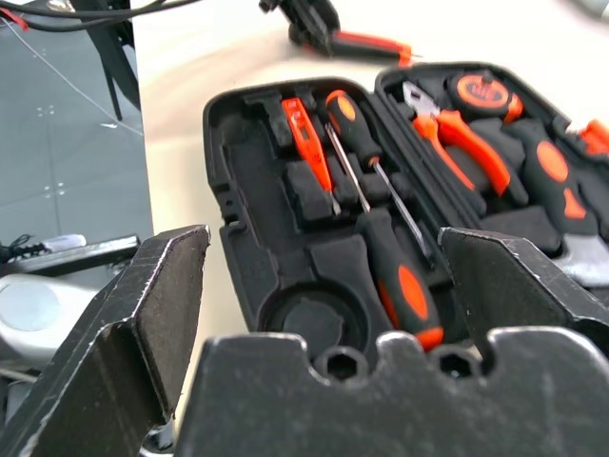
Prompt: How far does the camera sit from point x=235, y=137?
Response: 12.1 inches.

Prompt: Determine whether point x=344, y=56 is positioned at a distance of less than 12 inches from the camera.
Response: No.

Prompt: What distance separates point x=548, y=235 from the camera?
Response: 9.4 inches.

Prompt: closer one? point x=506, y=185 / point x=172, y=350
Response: Point x=172, y=350.

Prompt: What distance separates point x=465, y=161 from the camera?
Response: 11.1 inches.

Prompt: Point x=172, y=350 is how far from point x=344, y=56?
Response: 15.8 inches.

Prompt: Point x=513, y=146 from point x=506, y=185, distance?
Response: 1.7 inches.

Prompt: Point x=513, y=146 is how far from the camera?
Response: 11.3 inches.

